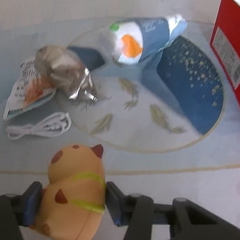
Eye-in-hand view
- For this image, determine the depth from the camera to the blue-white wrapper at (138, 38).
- About 23.7 cm
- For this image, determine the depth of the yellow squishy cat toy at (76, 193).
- About 10.9 cm
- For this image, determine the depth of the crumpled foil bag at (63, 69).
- About 21.5 cm
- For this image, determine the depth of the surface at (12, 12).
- About 39.9 cm
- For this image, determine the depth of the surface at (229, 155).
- About 22.8 cm
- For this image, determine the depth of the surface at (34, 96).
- About 24.6 cm
